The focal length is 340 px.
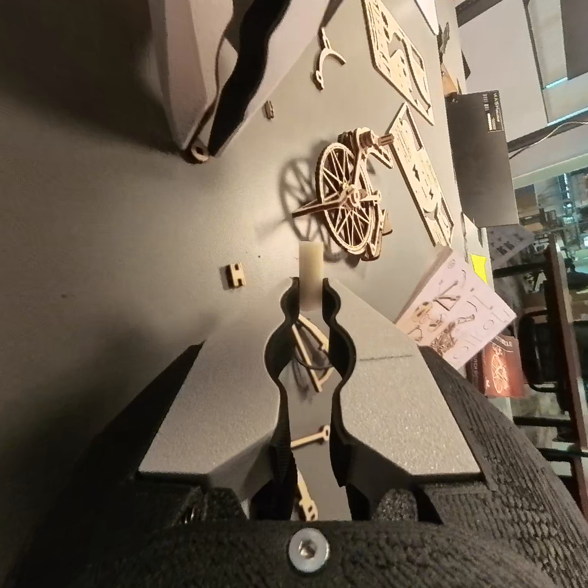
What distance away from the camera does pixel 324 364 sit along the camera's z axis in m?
0.194

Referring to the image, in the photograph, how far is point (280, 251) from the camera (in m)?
0.185

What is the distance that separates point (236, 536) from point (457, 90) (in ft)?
2.479

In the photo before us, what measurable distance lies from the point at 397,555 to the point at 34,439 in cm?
9.8

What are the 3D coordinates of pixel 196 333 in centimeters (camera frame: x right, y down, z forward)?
(-3.8, 1.6, 13.8)

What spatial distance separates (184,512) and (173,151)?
133 mm

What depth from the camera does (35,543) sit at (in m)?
0.055

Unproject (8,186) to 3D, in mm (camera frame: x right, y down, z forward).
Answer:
(-80, -30, 103)

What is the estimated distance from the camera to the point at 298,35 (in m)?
0.137

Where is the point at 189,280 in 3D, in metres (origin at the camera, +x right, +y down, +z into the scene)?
(-0.041, -0.005, 0.141)

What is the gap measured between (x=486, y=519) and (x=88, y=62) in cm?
17.2

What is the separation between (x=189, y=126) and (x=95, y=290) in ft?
0.233

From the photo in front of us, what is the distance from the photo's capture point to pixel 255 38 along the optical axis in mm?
134

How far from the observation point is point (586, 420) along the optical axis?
1766 millimetres

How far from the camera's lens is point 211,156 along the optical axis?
0.525 feet

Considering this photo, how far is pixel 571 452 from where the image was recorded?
161.0 cm

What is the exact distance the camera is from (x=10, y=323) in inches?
3.81
